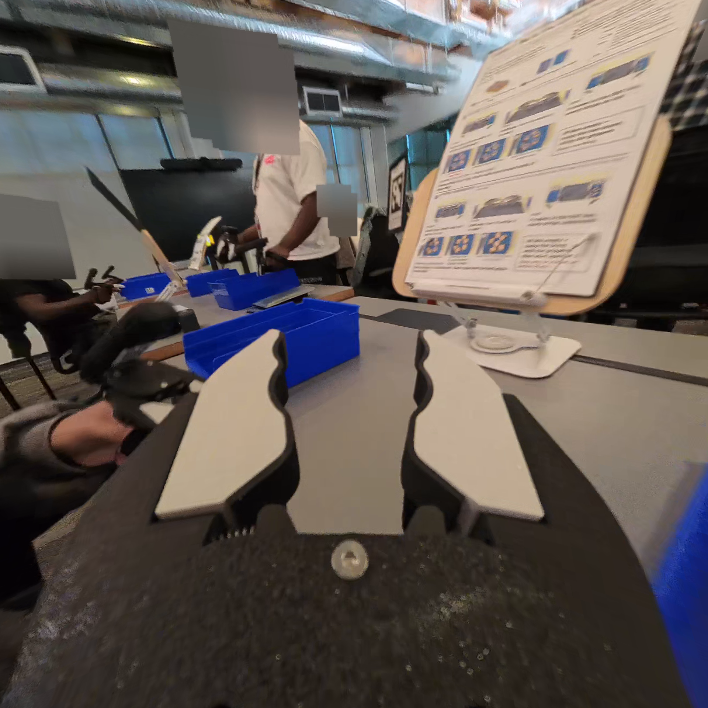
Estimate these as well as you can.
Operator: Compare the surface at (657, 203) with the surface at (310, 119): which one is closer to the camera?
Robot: The surface at (657, 203) is nearer.
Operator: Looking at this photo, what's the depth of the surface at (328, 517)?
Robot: About 0.27 m.
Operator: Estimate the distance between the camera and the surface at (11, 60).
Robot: It's roughly 2.74 m from the lens.
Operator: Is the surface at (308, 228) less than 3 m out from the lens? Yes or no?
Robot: Yes.
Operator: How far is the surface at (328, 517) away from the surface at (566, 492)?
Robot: My estimate is 0.25 m.
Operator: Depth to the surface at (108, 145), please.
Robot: Approximately 3.81 m.
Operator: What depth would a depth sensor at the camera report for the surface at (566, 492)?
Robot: 0.06 m.
